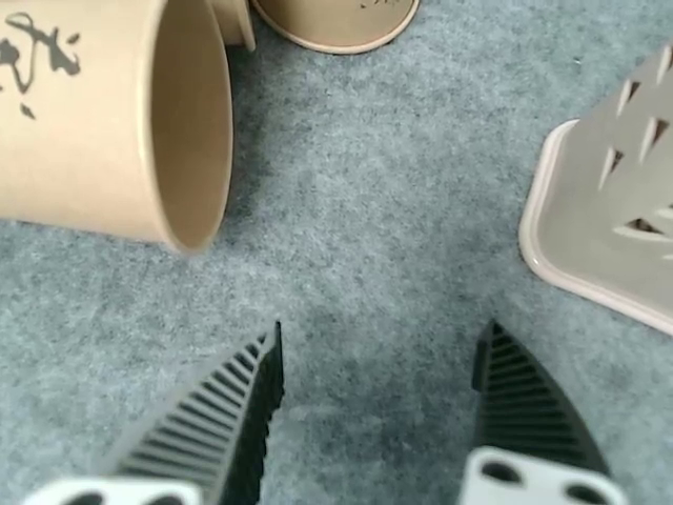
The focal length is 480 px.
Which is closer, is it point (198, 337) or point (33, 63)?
point (33, 63)

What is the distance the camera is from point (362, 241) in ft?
0.630

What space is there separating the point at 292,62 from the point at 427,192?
8.3 centimetres

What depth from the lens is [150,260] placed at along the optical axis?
193mm

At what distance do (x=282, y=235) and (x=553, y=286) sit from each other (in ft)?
0.352

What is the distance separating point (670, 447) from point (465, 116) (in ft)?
0.481

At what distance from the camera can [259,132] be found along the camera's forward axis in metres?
0.205

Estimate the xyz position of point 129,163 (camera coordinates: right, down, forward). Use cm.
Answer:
(-4.8, -2.0, 11.6)

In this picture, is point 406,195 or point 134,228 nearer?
point 134,228

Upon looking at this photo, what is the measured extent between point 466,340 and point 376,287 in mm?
39

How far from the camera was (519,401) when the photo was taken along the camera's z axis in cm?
9.2

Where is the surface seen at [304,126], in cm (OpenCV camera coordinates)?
(-1.0, -5.0, 20.5)

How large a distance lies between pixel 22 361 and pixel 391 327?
0.143m

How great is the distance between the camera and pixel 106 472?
0.078 metres

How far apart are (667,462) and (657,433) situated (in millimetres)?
10

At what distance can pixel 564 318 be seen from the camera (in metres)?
0.181

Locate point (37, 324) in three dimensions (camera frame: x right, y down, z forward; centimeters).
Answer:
(-11.4, 3.1, 18.9)

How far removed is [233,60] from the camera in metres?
0.213

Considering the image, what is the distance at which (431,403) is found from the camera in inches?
6.90

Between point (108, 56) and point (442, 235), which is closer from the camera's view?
point (108, 56)

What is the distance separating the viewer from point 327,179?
19.9 cm
